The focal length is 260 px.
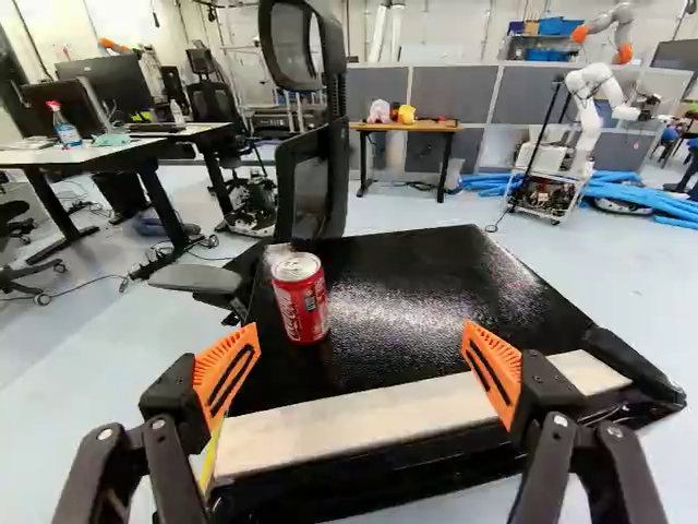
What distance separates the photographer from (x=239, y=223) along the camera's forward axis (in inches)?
86.85

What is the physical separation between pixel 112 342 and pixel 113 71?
5.429ft

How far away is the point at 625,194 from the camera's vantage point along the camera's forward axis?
242.5 centimetres

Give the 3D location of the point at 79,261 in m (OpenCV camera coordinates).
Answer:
(-2.221, -0.091, 2.026)

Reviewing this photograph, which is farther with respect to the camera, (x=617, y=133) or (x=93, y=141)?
(x=617, y=133)

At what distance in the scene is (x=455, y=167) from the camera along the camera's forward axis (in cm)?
286.9

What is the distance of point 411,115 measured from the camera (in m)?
2.492

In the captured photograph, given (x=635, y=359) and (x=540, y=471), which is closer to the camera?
(x=540, y=471)

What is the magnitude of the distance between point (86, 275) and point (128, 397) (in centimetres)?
134.0

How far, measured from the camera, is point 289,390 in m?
0.286

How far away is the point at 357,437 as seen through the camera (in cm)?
24.2

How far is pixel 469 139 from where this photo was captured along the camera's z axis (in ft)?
9.449

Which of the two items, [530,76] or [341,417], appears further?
[530,76]

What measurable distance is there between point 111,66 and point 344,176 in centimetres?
197.1

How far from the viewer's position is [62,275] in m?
1.880

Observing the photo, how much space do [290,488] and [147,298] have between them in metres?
1.914

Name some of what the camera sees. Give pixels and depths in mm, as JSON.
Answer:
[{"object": "red drink can", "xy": [299, 296], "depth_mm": 283}, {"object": "office chair", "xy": [311, 176], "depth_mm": 657}]

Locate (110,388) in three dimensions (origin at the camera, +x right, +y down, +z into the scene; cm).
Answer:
(-112.6, 52.3, 116.0)
